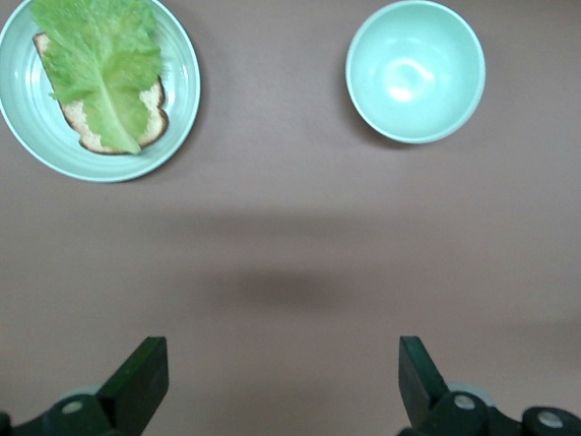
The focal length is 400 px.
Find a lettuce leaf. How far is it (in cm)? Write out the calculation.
Location: (103, 56)
Edge pixels: (49, 79), (161, 57)
Size in the image = sqrt((161 - 49)**2 + (79 - 57)**2) = 114 px
Real size ~ 11.2 cm
Distance = focal length * real size / size in the image = 400 * 11.2 / 114 = 39.3 cm
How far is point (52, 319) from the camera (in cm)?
43.6
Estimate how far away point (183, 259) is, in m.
0.437
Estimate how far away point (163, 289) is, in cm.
43.9
